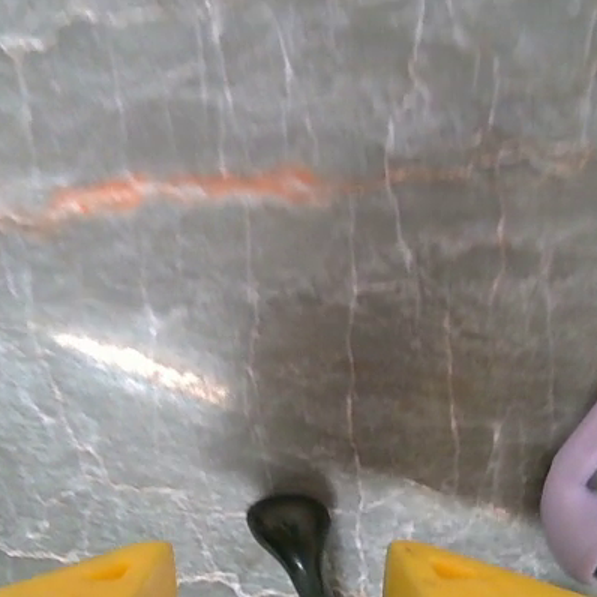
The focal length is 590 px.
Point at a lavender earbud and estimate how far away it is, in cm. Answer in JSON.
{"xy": [590, 524], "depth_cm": 9.4}
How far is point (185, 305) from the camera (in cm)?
11.2
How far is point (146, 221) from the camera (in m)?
0.11
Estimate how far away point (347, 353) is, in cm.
10.8
